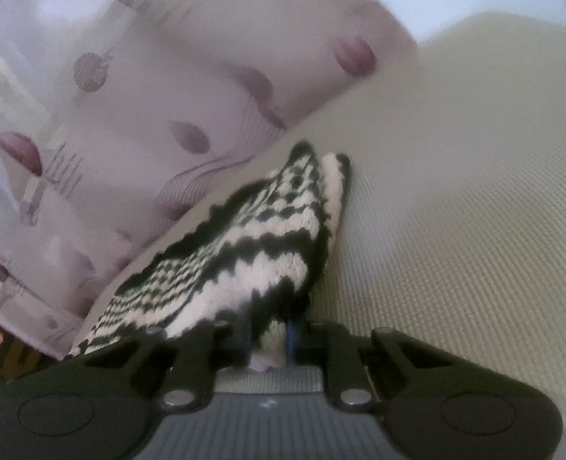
### Kindly provide the distance between point (490, 272) and point (346, 391). Report lengths in mm.
110 mm

### Let me know the depth of point (346, 391). Report lengths in mm.
56 mm

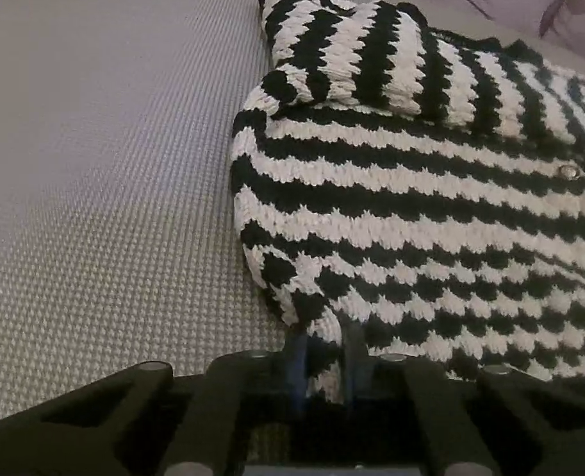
### Kindly provide the distance between point (195, 102) and point (36, 309). Report lengths in mm.
157 mm

### Let me know the depth of point (427, 238). Report lengths in mm.
213 mm

